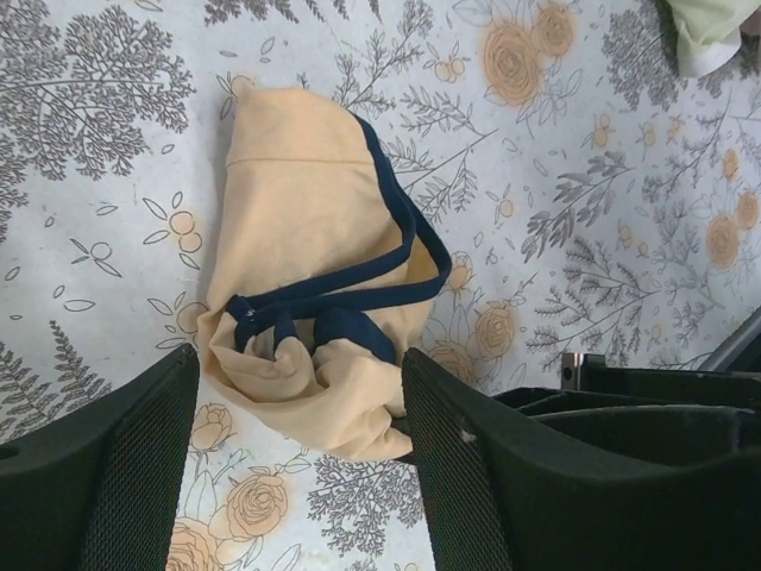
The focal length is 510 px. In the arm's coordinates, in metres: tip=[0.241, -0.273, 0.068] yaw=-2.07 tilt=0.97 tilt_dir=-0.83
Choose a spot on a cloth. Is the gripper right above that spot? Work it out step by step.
Cloth: at (333, 258)
Where the gripper would land: (256, 345)
Gap right in the image ≈ 0.035 m
Gap up in the image ≈ 0.034 m
Image right, in the arm's axes = (cos(yaw), sin(yaw)) = (cos(-2.07), sin(-2.07)) = (-0.479, -0.878)
Image up, in the arm's axes = (-sin(yaw), cos(yaw)) = (0.878, -0.479)
Move = gap right × image right + gap up × image up = 0.035 × (-0.479, -0.878) + 0.034 × (0.878, -0.479) = (0.013, -0.047) m
New position = tip + move = (0.241, -0.273) + (0.013, -0.047) = (0.254, -0.320) m
Length of the move = √(0.013² + (-0.047)²) = 0.049 m
Lined up (within 0.02 m)? 0.049 ≥ 0.02, so no
